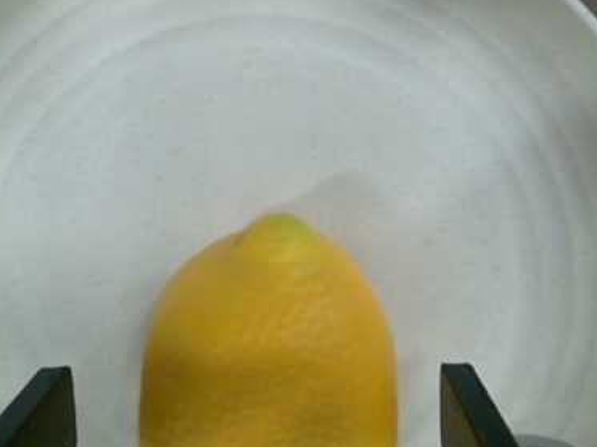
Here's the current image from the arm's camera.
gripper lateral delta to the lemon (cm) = right by 0.4
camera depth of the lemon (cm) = 14.0
